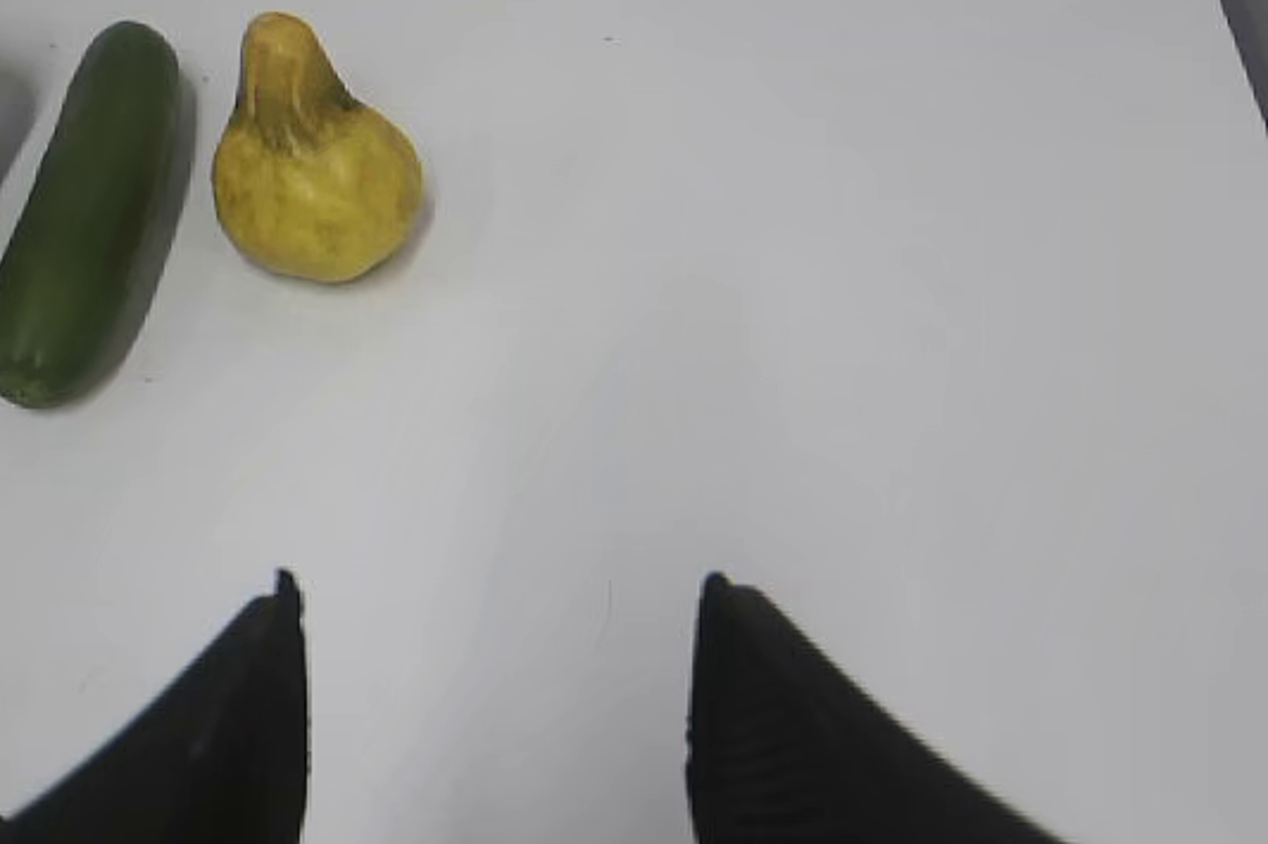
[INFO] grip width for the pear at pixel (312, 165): 74 mm.
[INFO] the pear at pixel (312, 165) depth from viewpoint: 386 mm.
